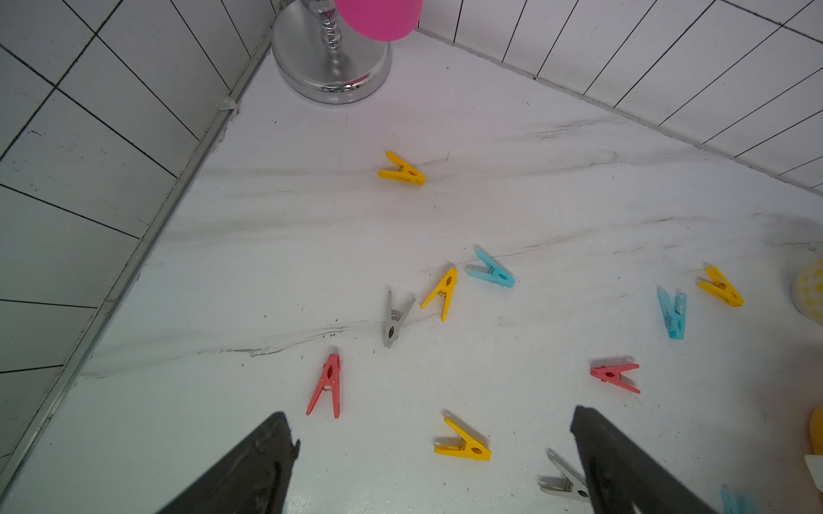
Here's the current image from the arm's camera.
Question: How far do the fingertips need to slide left or right to match up with the red clothespin at pixel (330, 379) in cm? Format: JSON Positive means right.
Answer: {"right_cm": -9.1}

Question: Should the hand be moved left or right to match up with the yellow clip at pixel (407, 174)? Format: JSON
Answer: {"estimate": "left"}

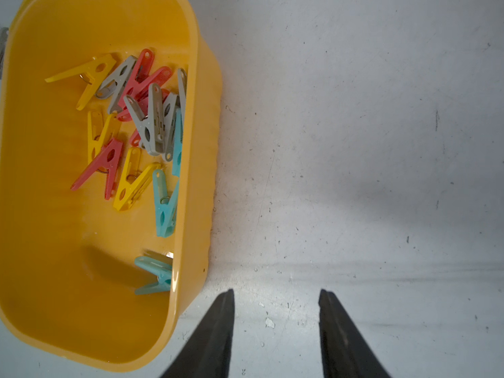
Question: How far do the fingertips need to slide left or right to match up with the grey clip at pixel (112, 87) in cm? Format: JSON Positive means right.
Answer: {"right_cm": -16.5}

Question: Should the hand be moved left or right to match up with the red clip at pixel (107, 159)? Format: JSON
Answer: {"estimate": "left"}

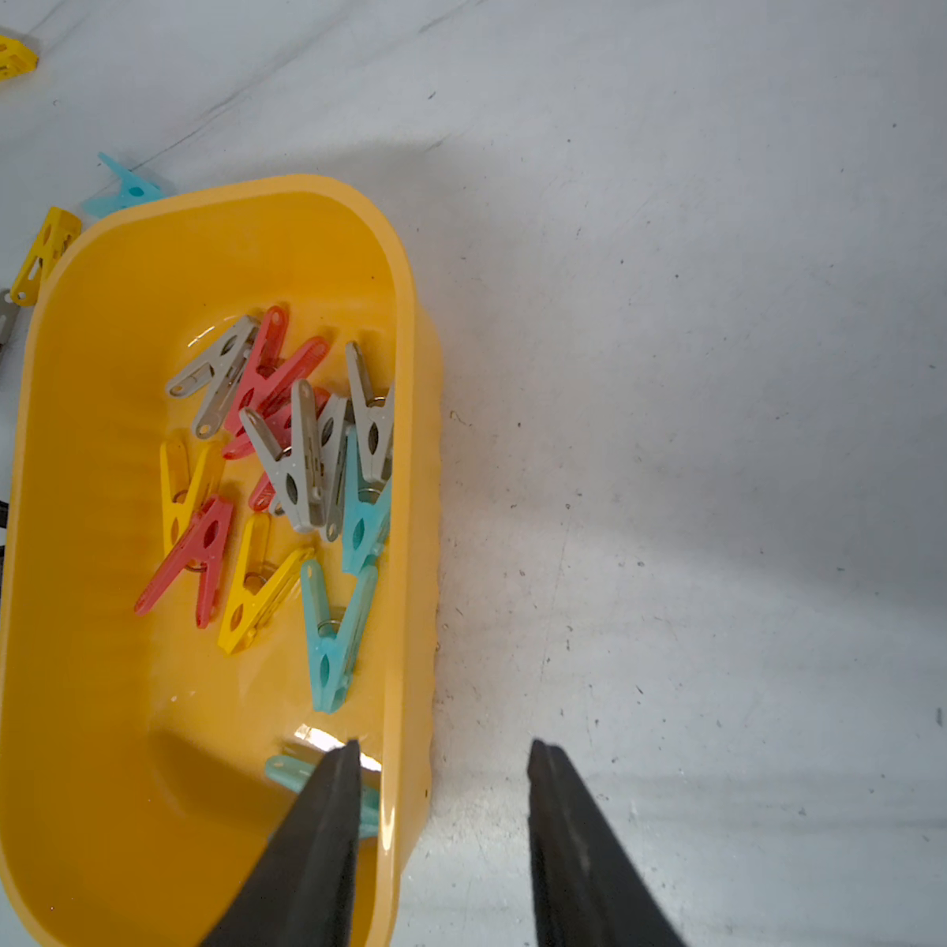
Question: How far do the fingertips need to slide left or right to match up with the grey clip at pixel (213, 369) in cm? Format: JSON Positive means right.
Answer: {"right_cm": -11.0}

Question: Should the hand be moved left or right to match up with the teal-blue clip at pixel (286, 771)? Format: JSON
Answer: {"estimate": "left"}

